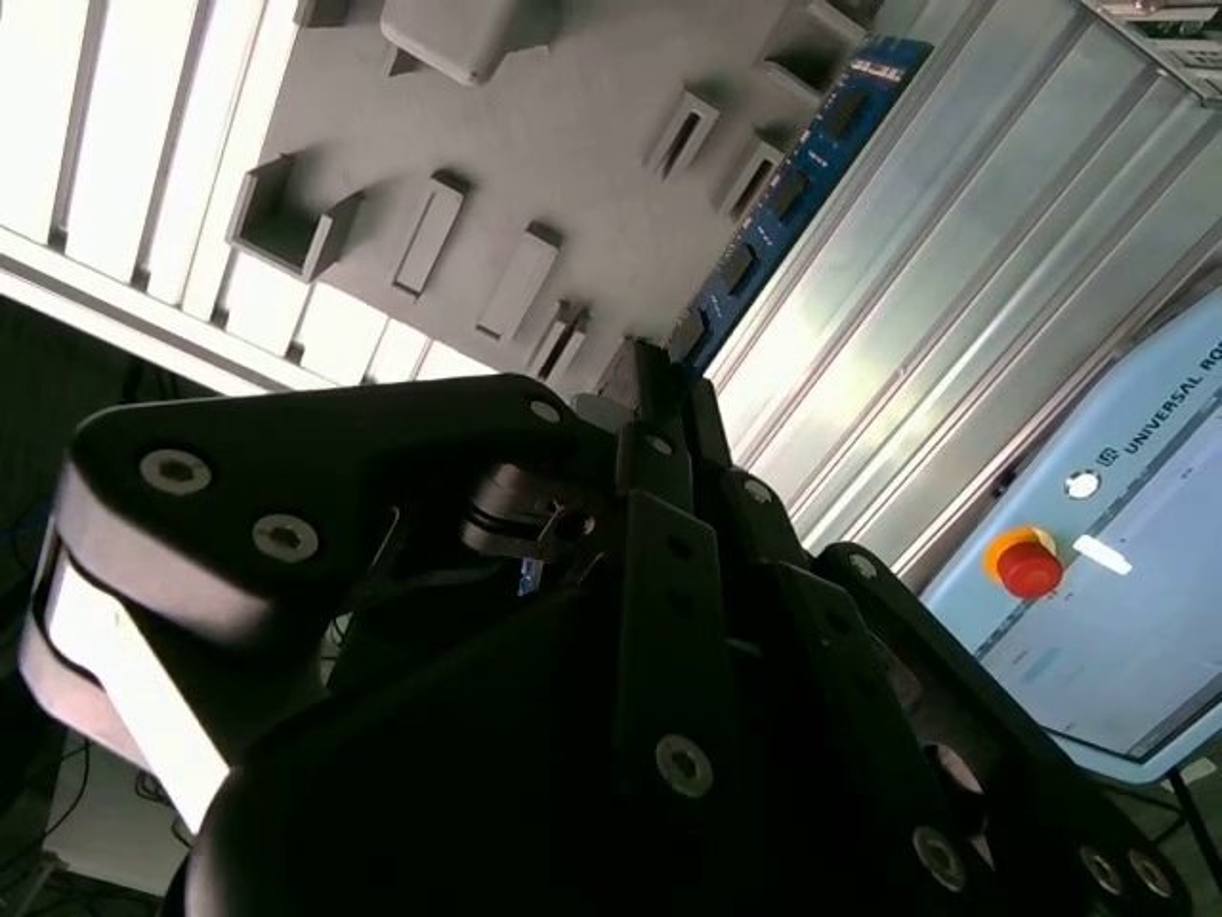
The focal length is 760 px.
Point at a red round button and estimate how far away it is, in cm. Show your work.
Position in the image: (1028, 568)
Edges: (1007, 549), (1049, 591)
Apparent size = sqrt((1049 - 1007)**2 + (591 - 549)**2) = 59 px
Actual size ~ 2.9 cm
Depth = focal length * actual size / apparent size = 760 * 2.9 / 59 = 37.4 cm
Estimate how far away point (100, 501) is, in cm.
6.7
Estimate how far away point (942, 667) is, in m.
0.11
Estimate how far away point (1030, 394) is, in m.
0.39
